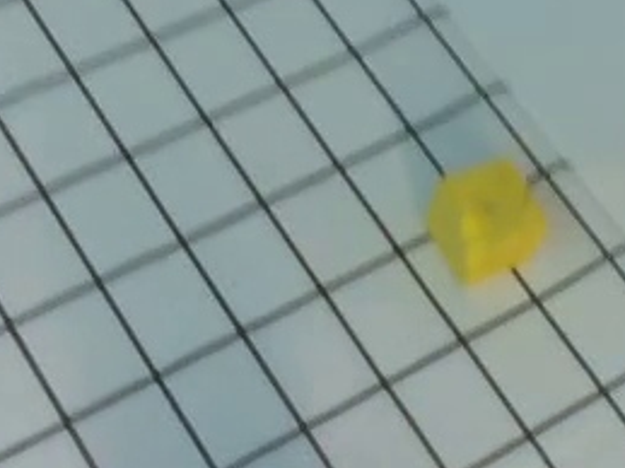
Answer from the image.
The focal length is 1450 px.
> How far away does the point at (x=433, y=290) sit from the point where this was shot?
0.615 m, roughly.
> does the point at (x=614, y=88) exceed 0.25 m in distance from the camera
(Y/N)
Y
> For this image, determine the depth of the point at (x=423, y=433).
I'd estimate 0.585 m.
